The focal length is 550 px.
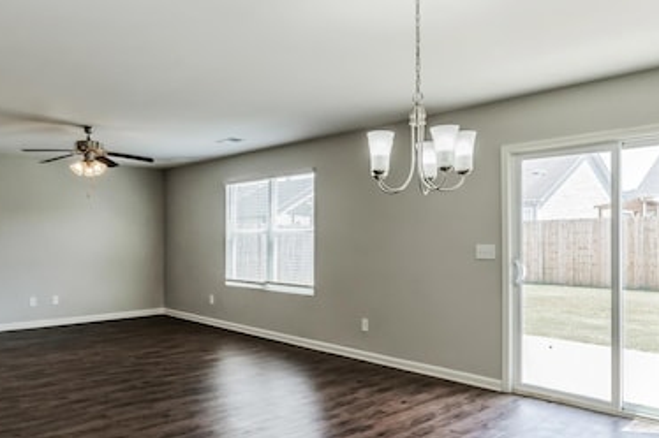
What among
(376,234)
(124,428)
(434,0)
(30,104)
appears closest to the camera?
(434,0)

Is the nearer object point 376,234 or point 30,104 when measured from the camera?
point 30,104

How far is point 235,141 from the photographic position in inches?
255

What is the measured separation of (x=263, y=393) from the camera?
4495 mm

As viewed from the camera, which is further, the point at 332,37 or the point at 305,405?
the point at 305,405

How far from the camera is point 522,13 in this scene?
2945 millimetres

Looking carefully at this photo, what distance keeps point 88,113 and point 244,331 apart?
141 inches

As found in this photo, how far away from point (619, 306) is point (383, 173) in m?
2.36

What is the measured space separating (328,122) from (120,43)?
2629 millimetres

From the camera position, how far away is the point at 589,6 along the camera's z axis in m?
2.89

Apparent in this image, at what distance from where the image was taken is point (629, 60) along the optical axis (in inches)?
149

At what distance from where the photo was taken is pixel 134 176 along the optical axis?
8.52m

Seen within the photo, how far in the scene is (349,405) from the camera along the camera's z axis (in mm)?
4222

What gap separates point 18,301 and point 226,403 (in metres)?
4.64

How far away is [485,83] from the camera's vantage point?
427 cm

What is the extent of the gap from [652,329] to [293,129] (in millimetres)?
3621

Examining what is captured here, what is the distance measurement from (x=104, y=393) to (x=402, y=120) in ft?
12.1

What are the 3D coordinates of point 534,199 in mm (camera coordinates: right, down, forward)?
(1655, -153, 4665)

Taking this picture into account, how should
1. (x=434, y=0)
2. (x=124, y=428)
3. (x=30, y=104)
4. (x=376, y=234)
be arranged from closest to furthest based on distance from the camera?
(x=434, y=0), (x=124, y=428), (x=30, y=104), (x=376, y=234)

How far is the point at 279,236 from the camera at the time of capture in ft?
22.8

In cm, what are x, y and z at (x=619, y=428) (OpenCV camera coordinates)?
(194, 142, 387)

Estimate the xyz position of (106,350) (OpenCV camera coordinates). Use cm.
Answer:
(-255, 151, 607)
